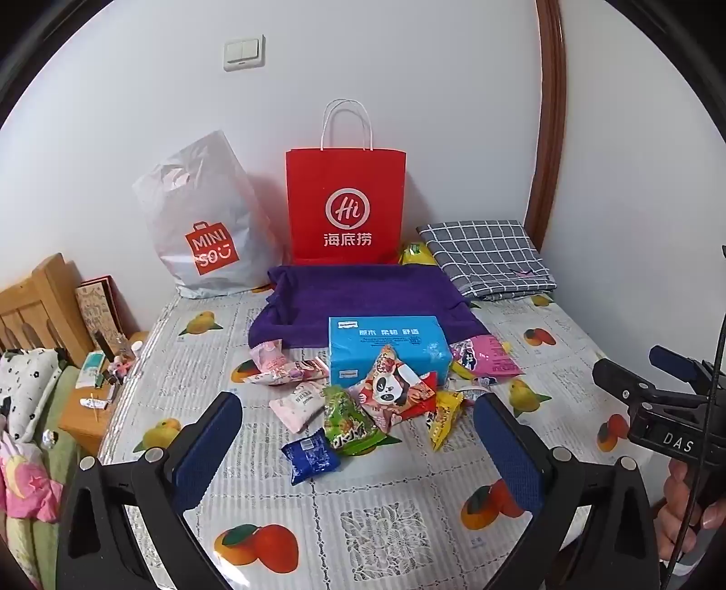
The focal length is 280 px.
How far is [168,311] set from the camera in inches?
18.67

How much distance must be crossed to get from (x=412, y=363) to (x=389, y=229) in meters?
0.312

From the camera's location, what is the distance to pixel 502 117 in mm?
519

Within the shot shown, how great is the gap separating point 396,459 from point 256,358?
23.3 centimetres

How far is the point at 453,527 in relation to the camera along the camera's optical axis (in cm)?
20.4

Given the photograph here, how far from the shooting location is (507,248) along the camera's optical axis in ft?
2.102

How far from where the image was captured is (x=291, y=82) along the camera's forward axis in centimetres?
41.7

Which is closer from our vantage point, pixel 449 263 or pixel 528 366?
pixel 528 366

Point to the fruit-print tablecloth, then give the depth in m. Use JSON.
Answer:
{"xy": [386, 522], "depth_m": 0.213}

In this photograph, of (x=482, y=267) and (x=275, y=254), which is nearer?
(x=275, y=254)

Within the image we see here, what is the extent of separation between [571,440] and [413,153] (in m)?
0.642

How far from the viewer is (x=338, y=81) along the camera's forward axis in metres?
0.434

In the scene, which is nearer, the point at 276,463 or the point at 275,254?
the point at 276,463

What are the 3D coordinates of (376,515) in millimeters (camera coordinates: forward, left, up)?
(219, -18, -193)

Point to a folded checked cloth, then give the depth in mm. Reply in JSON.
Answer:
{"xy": [488, 257], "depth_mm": 618}

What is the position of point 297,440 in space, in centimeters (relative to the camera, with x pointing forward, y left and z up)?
(27.6, 6.5, -13.4)

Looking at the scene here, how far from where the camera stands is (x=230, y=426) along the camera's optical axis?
9.1 cm

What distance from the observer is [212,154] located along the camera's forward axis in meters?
0.348

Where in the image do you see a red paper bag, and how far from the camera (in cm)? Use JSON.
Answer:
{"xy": [346, 204], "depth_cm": 49.9}

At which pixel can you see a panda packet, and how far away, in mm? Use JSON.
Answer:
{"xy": [393, 390], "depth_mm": 293}

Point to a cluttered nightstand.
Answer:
(95, 395)

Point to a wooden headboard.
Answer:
(36, 304)

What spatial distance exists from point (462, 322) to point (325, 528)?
1.143 ft
